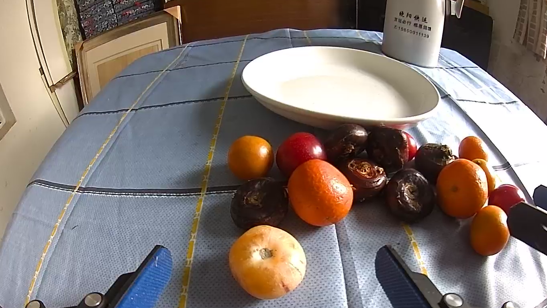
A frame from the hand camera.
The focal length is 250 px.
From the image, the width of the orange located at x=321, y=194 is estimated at 44 mm.
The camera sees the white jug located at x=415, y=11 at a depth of 349 mm.
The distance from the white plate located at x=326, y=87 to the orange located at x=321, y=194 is 217 mm.
